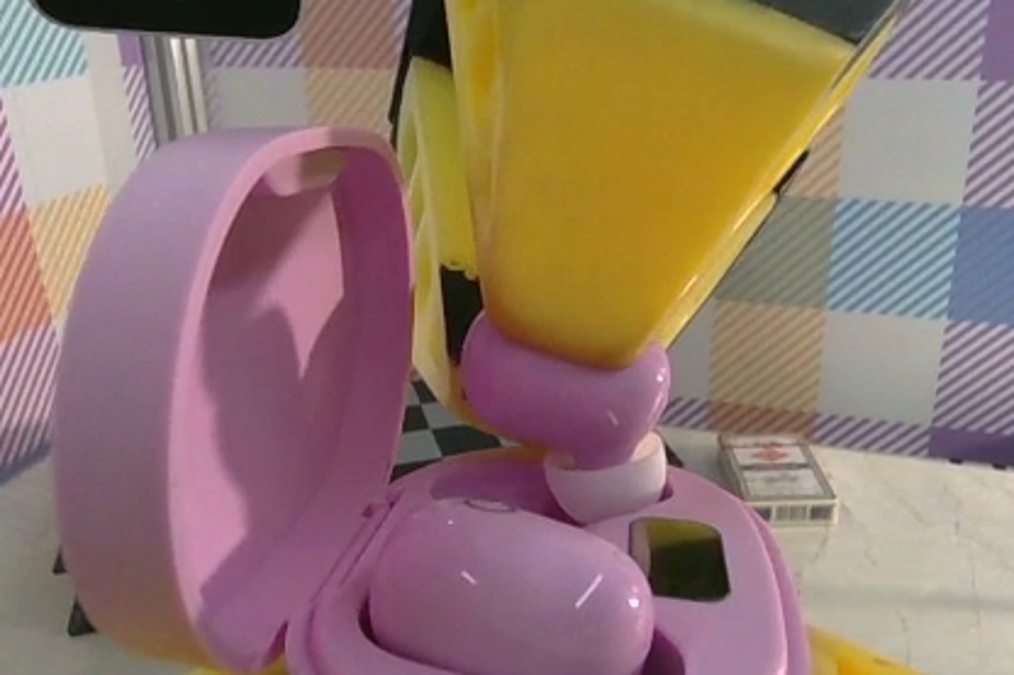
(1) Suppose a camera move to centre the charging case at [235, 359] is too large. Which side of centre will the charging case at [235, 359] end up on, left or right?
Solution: right
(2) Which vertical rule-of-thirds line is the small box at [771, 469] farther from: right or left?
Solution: left
